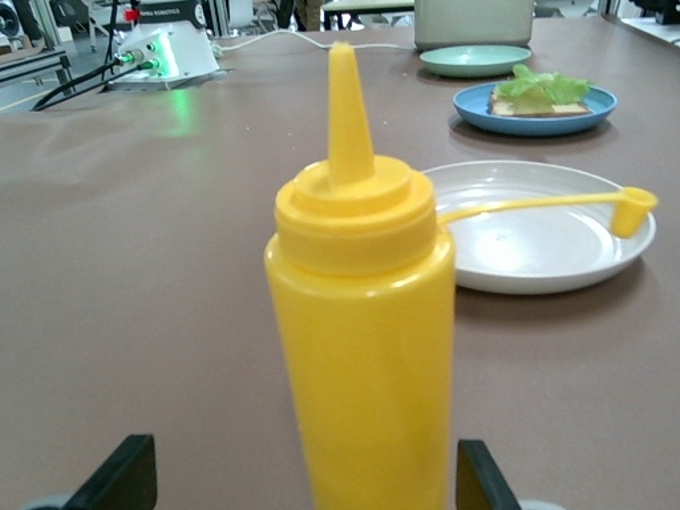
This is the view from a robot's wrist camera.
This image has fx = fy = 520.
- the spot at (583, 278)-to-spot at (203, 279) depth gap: 7.6 cm
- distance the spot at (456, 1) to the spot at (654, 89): 48.9 cm
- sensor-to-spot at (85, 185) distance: 56.7 cm
